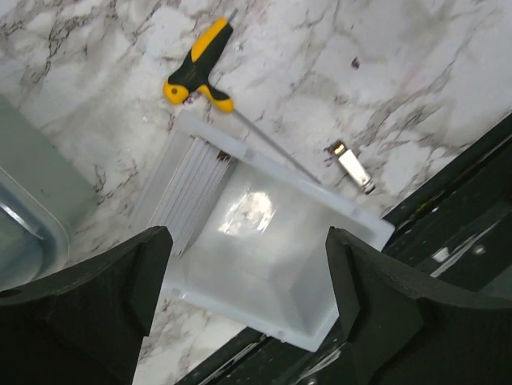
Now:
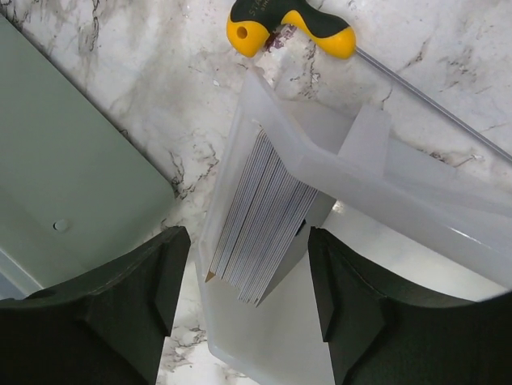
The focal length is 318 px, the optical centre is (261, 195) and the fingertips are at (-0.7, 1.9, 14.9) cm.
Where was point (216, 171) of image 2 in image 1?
[135, 179]
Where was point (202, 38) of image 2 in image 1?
[139, 91]
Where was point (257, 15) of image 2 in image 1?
[184, 84]
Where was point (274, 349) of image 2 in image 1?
[196, 281]
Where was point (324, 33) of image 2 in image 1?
[220, 98]
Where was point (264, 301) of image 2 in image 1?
[185, 254]
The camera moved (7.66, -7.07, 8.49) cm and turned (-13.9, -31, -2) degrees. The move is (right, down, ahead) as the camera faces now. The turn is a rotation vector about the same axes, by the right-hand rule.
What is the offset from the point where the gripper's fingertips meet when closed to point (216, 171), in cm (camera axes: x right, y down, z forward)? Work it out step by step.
Match in image 1: (135, 179)
Lens distortion: small
Without the rotation = (135, 179) rotated by (13.9, 31, 2) degrees = (315, 99)
Parallax in x = 315 - 216 = 99 px
Pixels from centre = 315 - 261 = 54 px
Depth = (focal length × move right - pixels from centre × move ahead) / parallax = (318 × 7.66 - 54 × 8.49) / 99 = (2435.88 - 458.46) / 99 = 1977.42 / 99 = 20.0 cm
Right of the camera = (x - centre x) × depth / focal length = (216 - 261) × 20.0 / 318 = -2.8 cm
Down from the camera = (y - centre y) × depth / focal length = (171 - 195) × 20.0 / 318 = -1.5 cm
From the fingertips = (right, down, depth) - fingertips = (-2.8, -1.5, 20.0) - (-0.7, 1.9, 14.9) = (-2.1, -3.4, 5.1) cm
Between the fingers? no
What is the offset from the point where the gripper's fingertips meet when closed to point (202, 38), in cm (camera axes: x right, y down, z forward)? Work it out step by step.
Match in image 1: (139, 91)
Lens distortion: small
Without the rotation = (139, 91) rotated by (13.9, 31, 2) degrees = (320, 2)
Parallax in x = 320 - 202 = 118 px
Pixels from centre = 320 - 261 = 59 px
Depth = (focal length × move right - pixels from centre × move ahead) / parallax = (318 × 7.66 - 59 × 8.49) / 118 = (2435.88 - 500.91) / 118 = 1934.97 / 118 = 16.4 cm
Right of the camera = (x - centre x) × depth / focal length = (202 - 261) × 16.4 / 318 = -3.0 cm
Down from the camera = (y - centre y) × depth / focal length = (38 - 195) × 16.4 / 318 = -8.1 cm
From the fingertips = (right, down, depth) - fingertips = (-3.0, -8.1, 16.4) - (-0.7, 1.9, 14.9) = (-2.3, -10.0, 1.5) cm
Between the fingers? no
